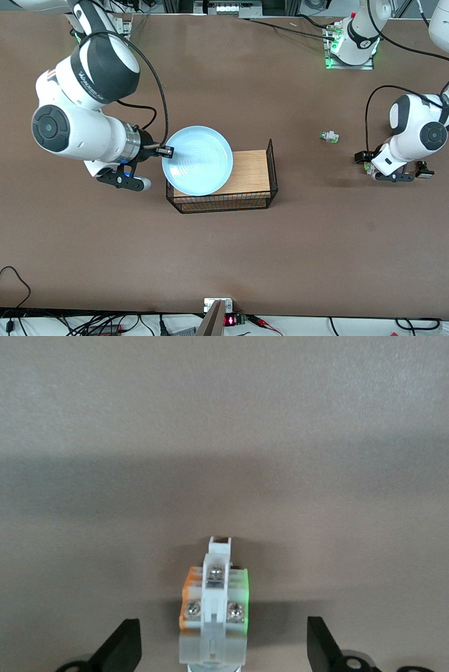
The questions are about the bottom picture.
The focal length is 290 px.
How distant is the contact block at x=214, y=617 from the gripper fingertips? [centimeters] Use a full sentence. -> The distance separating the contact block at x=214, y=617 from the fingertips is 4.4 centimeters.
